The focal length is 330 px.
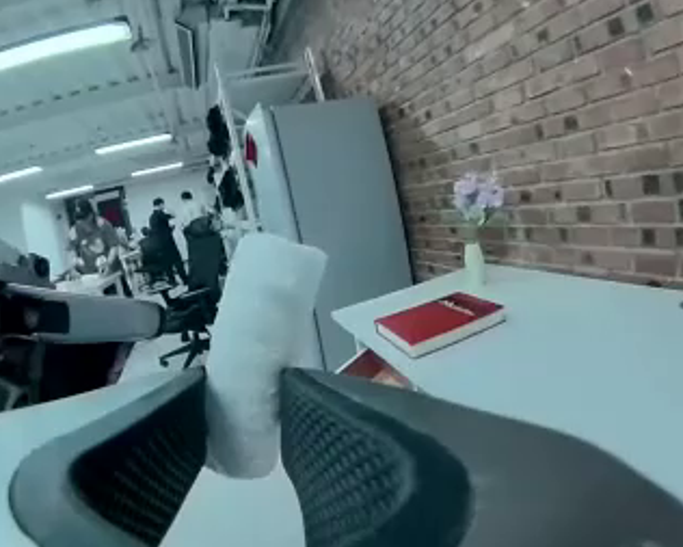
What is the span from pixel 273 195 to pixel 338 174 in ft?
0.995

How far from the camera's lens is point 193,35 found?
204.0 centimetres

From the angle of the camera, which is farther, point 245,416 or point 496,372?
point 496,372

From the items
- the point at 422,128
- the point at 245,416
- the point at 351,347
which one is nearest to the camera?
the point at 245,416

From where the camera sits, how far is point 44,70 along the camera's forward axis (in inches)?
72.51

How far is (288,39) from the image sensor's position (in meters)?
2.168

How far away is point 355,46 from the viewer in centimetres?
151.3

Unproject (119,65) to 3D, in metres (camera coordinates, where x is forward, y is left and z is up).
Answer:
(2.413, 2.232, 2.176)

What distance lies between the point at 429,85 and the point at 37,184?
4767 millimetres

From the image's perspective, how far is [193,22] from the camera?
1917mm

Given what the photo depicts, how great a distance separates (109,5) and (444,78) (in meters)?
2.507

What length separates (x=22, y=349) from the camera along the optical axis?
0.153 metres

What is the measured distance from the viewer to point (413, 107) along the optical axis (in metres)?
1.334

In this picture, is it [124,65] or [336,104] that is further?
[124,65]

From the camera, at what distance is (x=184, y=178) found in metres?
4.080

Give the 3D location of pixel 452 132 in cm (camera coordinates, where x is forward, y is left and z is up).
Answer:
(120.9, -44.9, 51.4)

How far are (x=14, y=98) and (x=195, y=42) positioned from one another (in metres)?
2.314

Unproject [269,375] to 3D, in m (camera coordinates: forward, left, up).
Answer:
(0.117, 0.025, -0.037)

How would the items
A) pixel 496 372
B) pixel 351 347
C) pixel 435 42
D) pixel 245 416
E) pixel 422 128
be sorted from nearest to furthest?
pixel 245 416 → pixel 496 372 → pixel 435 42 → pixel 422 128 → pixel 351 347

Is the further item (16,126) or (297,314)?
(16,126)

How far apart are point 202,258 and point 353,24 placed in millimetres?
1990

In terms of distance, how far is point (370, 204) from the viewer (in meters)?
1.490

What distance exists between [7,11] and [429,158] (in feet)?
8.779
